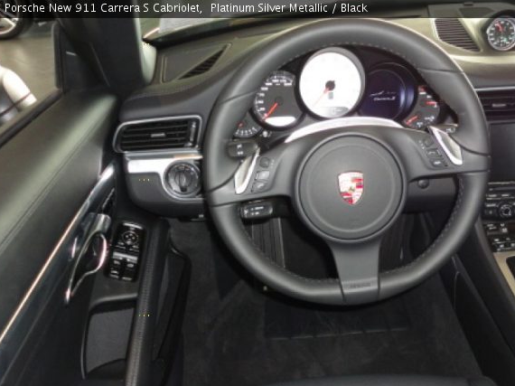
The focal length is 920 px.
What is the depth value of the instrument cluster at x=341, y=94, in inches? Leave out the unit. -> 54.3
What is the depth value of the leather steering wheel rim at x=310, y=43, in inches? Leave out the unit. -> 46.6
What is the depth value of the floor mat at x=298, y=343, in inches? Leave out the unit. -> 73.1
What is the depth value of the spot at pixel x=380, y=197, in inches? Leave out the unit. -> 49.2
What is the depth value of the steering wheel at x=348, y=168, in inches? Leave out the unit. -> 48.6
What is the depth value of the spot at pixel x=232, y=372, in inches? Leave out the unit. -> 70.0
